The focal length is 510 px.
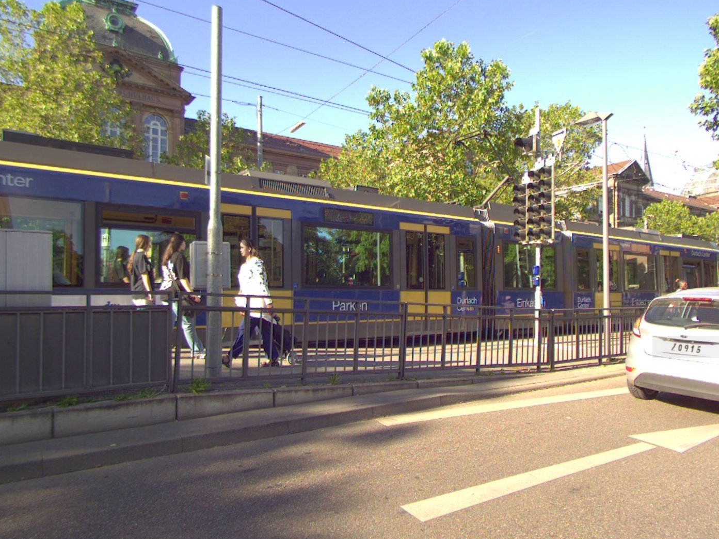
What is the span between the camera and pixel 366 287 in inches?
422

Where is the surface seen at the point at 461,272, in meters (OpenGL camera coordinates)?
(2.50, -0.06, -12.42)

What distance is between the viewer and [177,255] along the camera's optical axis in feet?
22.7

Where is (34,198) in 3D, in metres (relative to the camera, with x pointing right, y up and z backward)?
(-4.71, 0.99, -7.36)

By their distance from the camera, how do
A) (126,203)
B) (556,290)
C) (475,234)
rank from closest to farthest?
(126,203) → (475,234) → (556,290)

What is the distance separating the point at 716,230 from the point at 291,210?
3054 inches

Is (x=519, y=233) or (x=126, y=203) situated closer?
(x=126, y=203)

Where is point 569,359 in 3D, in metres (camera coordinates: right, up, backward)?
(3.71, -1.53, -8.99)

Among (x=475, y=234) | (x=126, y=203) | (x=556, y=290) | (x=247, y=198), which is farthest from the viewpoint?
(x=556, y=290)

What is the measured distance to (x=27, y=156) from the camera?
7.45 meters

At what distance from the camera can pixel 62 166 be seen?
24.8ft

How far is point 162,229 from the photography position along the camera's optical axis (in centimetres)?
843

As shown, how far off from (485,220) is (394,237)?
2517 millimetres

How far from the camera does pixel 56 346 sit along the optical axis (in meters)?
4.28

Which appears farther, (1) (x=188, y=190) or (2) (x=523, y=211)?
(2) (x=523, y=211)

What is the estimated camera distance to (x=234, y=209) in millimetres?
9086

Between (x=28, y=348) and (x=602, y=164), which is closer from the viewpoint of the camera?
(x=28, y=348)

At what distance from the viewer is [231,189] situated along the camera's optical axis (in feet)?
29.6

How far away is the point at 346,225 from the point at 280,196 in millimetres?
1616

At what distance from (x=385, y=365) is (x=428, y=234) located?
518 cm

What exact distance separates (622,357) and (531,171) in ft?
21.3

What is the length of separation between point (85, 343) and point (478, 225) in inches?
401

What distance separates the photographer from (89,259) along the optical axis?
7.60 metres
